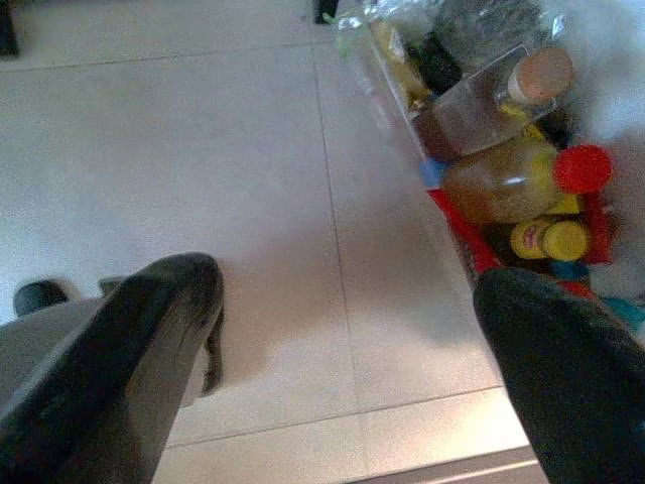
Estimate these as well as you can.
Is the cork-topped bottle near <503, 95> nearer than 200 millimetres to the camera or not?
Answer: nope
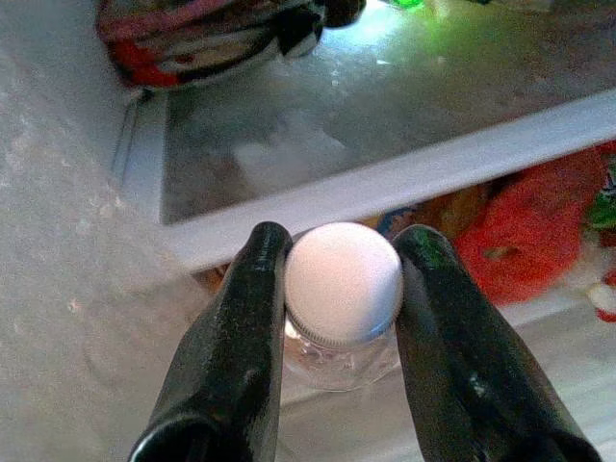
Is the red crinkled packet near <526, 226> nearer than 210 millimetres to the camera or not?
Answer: nope
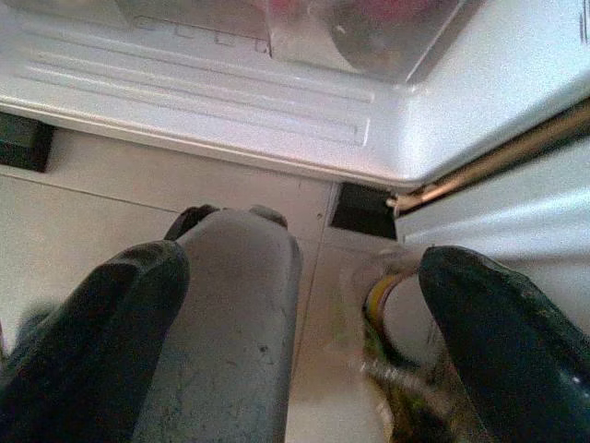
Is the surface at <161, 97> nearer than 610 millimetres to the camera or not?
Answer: yep
